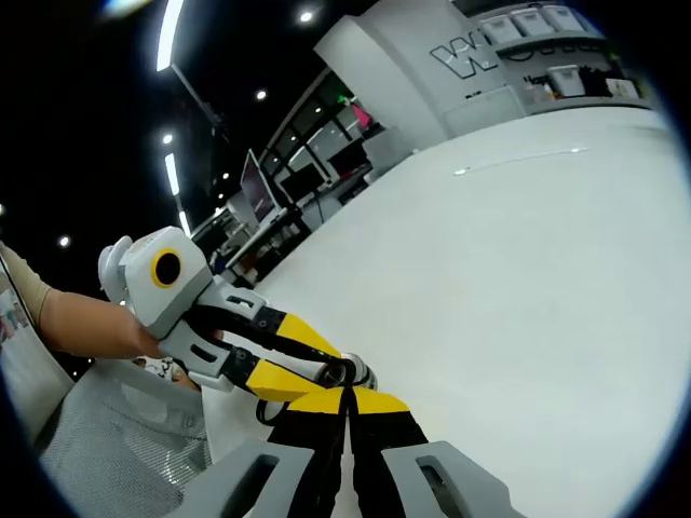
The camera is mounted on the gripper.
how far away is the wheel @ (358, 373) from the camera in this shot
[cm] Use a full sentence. Relative to the camera, the wheel @ (358, 373) sits at a depth of 13 centimetres.
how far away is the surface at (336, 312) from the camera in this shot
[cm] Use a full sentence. Relative to the camera, the surface at (336, 312) sits at a depth of 24 centimetres.
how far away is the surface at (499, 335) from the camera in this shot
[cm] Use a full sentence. Relative to the camera, the surface at (499, 335) sits at a depth of 11 centimetres.
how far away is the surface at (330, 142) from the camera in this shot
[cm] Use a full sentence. Relative to the camera, the surface at (330, 142) sits at a depth of 344 centimetres.
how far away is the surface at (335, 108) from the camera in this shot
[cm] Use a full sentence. Relative to the camera, the surface at (335, 108) sits at a depth of 287 centimetres.
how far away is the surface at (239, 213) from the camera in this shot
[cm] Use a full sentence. Relative to the camera, the surface at (239, 213) sits at a depth of 437 centimetres.
